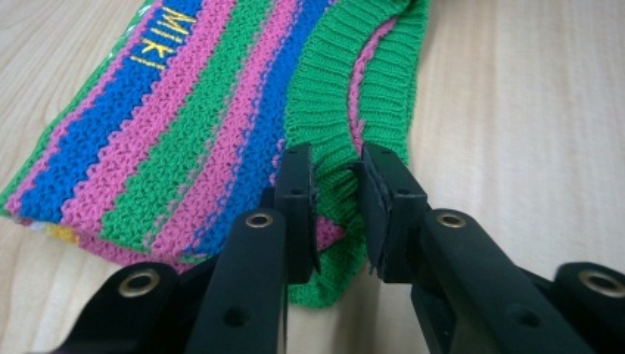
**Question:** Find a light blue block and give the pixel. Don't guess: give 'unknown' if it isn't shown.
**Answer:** unknown

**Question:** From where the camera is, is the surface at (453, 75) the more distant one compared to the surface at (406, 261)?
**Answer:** yes

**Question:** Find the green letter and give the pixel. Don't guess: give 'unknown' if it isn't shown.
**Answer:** unknown

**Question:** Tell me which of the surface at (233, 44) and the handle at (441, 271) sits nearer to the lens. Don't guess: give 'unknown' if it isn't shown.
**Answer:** unknown

